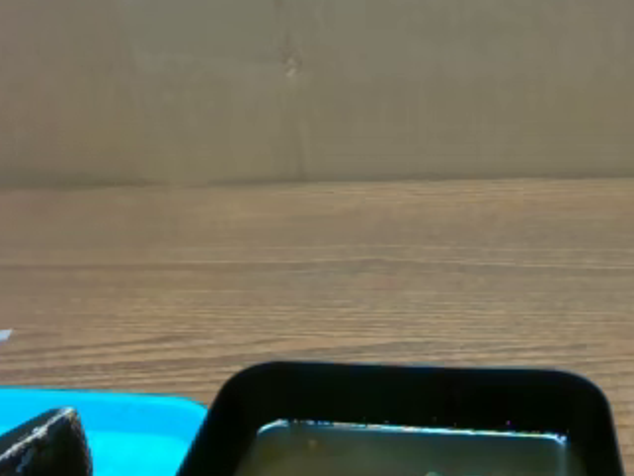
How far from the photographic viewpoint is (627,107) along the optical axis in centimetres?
54.7

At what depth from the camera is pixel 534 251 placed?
0.483 m

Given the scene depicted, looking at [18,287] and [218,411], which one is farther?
[18,287]

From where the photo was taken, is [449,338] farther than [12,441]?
Yes

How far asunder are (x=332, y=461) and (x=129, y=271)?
10.79 inches

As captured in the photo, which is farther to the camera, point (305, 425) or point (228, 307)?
point (228, 307)

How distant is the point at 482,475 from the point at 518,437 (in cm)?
3.1

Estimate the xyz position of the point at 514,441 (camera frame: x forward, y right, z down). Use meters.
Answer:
(0.321, 0.101, 0.104)

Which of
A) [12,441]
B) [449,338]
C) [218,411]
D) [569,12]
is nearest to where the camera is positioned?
[12,441]

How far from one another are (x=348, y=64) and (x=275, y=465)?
37.4 centimetres

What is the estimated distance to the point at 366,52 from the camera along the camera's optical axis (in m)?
0.573

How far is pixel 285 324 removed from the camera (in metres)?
0.443

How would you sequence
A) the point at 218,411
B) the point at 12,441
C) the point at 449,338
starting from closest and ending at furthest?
the point at 12,441, the point at 218,411, the point at 449,338

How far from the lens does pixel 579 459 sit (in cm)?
30.2

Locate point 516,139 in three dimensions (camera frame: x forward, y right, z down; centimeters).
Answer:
(58.4, 18.9, -9.3)

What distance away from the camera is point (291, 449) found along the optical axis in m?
0.340

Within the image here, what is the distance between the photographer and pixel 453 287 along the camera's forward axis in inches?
17.87

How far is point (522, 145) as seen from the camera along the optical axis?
0.586 metres

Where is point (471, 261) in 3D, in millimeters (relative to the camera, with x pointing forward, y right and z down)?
(483, 119, 18)

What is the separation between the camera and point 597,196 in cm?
55.0

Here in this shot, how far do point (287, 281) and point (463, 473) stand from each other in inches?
8.66

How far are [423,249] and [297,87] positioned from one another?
0.207m

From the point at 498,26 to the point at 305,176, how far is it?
0.780 ft
